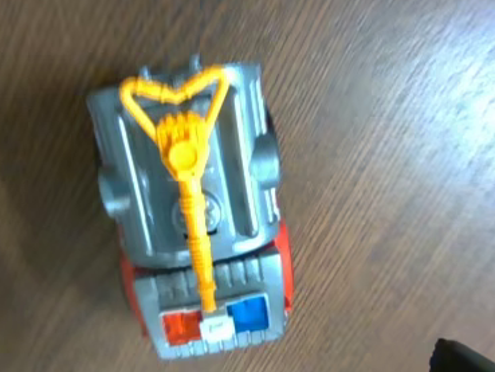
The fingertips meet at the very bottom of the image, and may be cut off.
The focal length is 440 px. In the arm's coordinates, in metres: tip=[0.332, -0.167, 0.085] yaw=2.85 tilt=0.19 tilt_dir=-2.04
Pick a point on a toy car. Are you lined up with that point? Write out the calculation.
Toy car: pixel (187, 141)
Spot straight below the gripper: (192, 316)
Gap right in the image ≈ -0.002 m
Gap up in the image ≈ 0.048 m
Image right, in the arm's axes = (cos(yaw), sin(yaw)) = (cos(2.85), sin(2.85)) = (-0.958, 0.287)
Image up, in the arm's axes = (-sin(yaw), cos(yaw)) = (-0.287, -0.958)
Move = gap right × image right + gap up × image up = -0.002 × (-0.958, 0.287) + 0.048 × (-0.287, -0.958) = (-0.012, -0.047) m
Goal = tip + move = (0.332, -0.167) + (-0.012, -0.047) = (0.320, -0.214) m
Distance to move = √((-0.012)² + (-0.047)²) = 0.049 m
Lined up (within 0.02 m)? 0.049 ≥ 0.02, so no
